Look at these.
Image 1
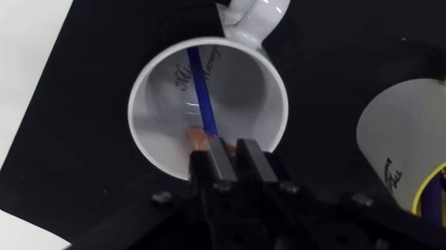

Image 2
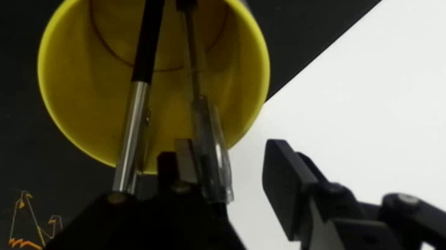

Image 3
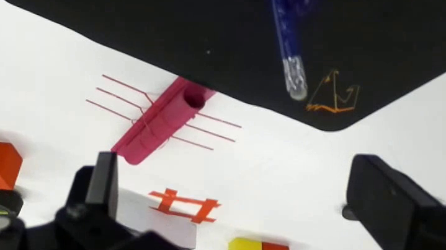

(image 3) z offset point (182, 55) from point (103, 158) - 10.6 inches
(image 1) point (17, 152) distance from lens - 14.8 inches
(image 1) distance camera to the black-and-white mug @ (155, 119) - 10.9 inches
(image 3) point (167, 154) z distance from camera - 22.7 inches
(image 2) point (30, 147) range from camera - 11.6 inches
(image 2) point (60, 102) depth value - 6.7 inches
